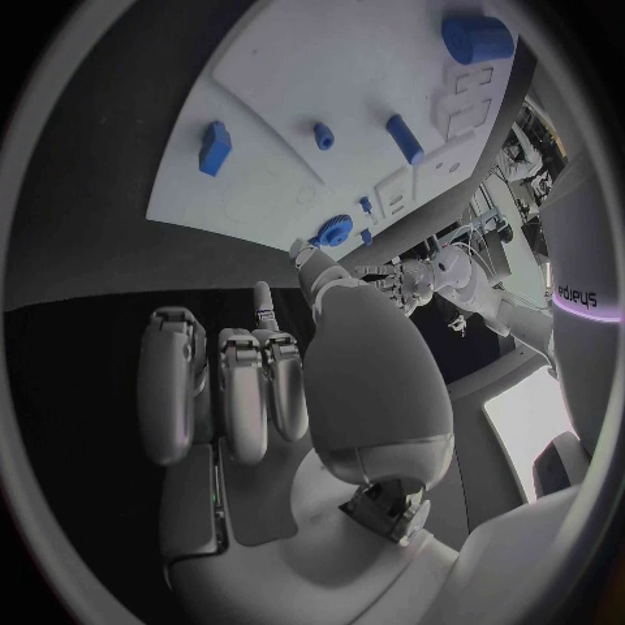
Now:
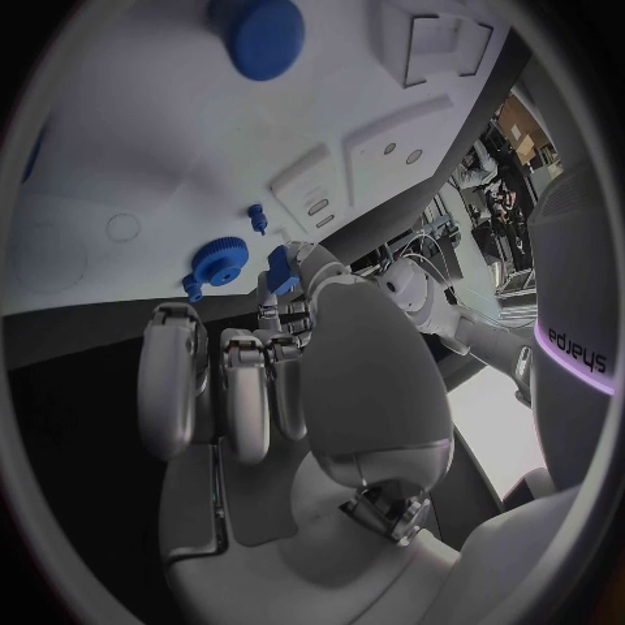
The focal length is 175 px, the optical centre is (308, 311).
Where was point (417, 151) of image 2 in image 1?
[456, 164]
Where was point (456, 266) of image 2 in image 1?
[504, 261]
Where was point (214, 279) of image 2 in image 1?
[332, 241]
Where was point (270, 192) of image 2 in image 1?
[374, 190]
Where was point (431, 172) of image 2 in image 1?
[469, 174]
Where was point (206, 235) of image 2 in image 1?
[335, 211]
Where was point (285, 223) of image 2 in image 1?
[375, 209]
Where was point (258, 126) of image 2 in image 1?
[381, 159]
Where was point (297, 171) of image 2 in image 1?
[390, 180]
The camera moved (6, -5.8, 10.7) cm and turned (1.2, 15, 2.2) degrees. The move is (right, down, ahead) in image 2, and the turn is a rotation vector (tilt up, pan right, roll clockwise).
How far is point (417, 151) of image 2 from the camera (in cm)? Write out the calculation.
In image 1: (456, 164)
Lens distortion: too large to triangulate
Depth by eye ≈ 13.6 cm
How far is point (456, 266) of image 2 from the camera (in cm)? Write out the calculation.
In image 1: (504, 261)
Lens distortion: too large to triangulate
Depth by eye ≈ 112.9 cm
